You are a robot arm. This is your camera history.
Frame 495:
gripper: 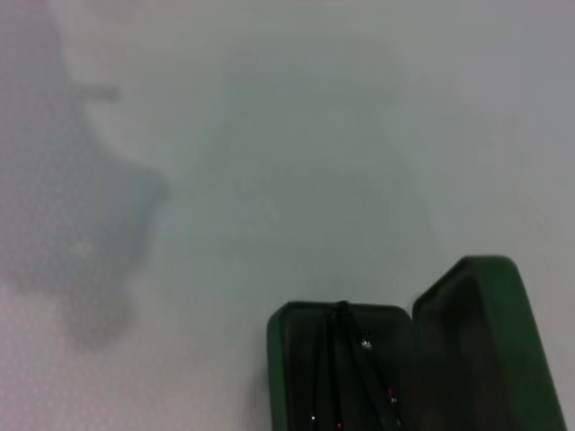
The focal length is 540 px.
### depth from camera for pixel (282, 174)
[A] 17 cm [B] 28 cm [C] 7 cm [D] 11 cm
B

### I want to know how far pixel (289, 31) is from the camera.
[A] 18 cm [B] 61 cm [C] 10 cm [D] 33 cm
D

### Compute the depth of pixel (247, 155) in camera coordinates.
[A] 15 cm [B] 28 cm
B

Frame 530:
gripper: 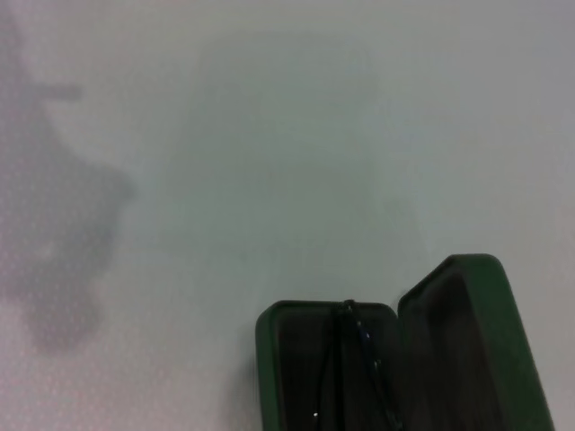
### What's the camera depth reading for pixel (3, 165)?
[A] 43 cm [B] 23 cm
B

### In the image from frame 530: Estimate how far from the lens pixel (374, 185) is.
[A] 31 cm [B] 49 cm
A

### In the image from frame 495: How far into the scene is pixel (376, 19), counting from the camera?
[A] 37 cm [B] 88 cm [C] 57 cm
A

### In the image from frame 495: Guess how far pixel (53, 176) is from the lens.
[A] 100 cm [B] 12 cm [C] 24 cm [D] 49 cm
C

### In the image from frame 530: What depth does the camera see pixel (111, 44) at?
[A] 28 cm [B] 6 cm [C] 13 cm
A

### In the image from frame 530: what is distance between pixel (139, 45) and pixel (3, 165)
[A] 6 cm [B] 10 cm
B

